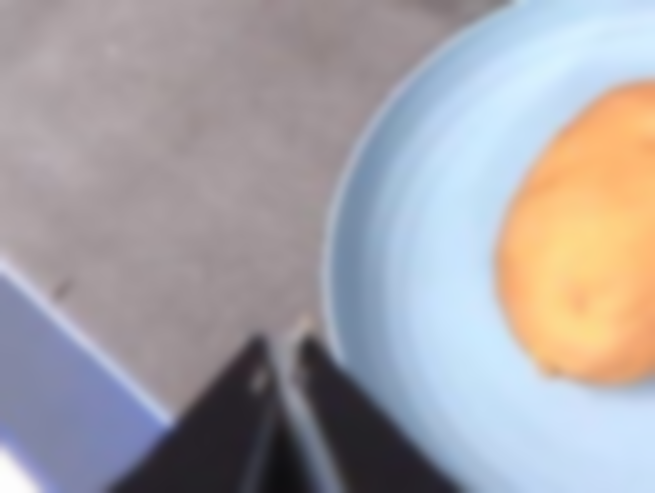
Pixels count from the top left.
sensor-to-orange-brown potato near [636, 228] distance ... 298mm
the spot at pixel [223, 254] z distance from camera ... 401mm
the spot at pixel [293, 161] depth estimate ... 409mm
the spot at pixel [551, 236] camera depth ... 308mm
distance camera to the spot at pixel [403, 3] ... 425mm
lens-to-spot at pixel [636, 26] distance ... 377mm
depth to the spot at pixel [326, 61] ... 424mm
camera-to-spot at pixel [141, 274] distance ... 407mm
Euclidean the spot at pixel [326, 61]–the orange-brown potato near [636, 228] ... 163mm
